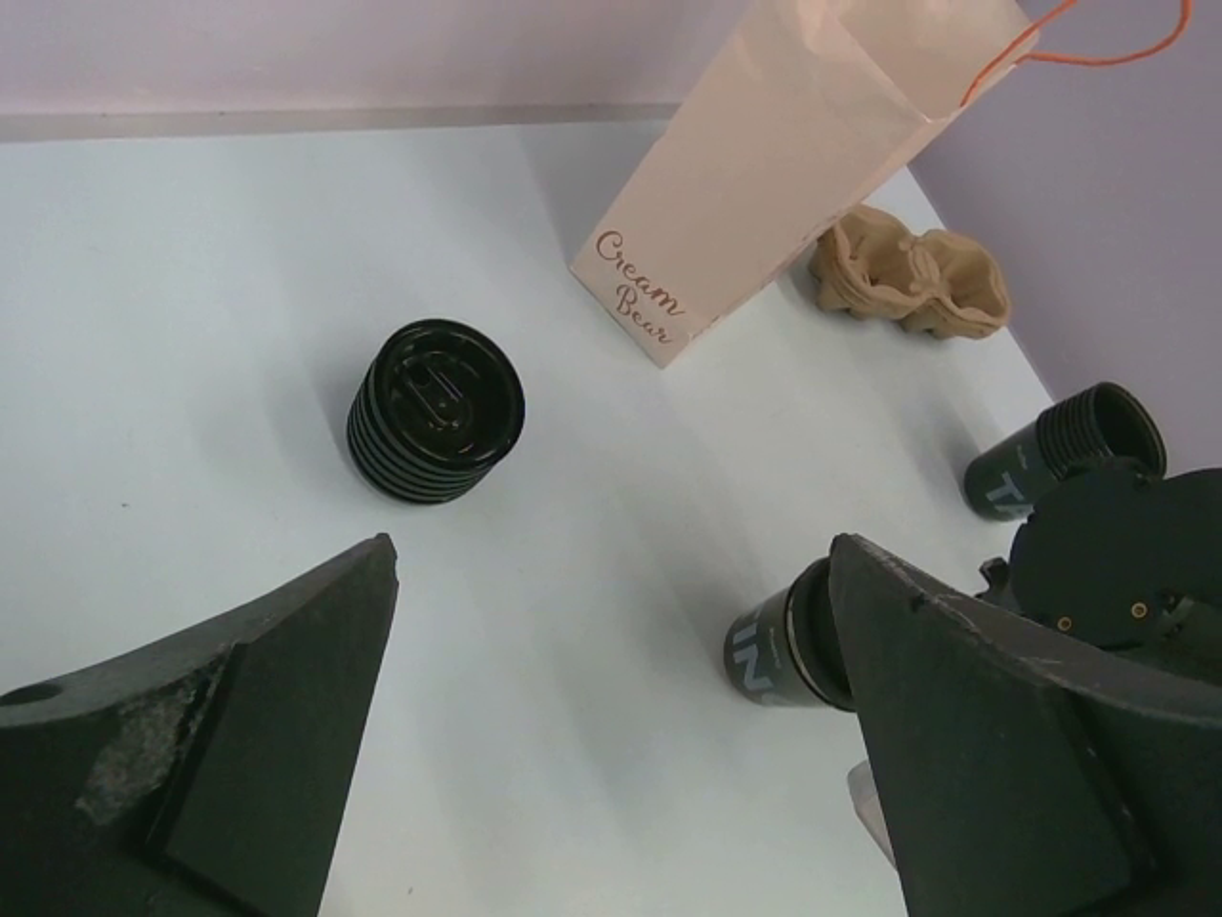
What's the minimum gripper opening that fits around the black coffee lid at (440, 409)? Report lengths in cm.
Answer:
Roughly 8.7 cm.
For the log: distance between the black coffee lid at (440, 409) and the dark cup at (1100, 425)? Report lengths in cm.
Answer:
~54.1 cm
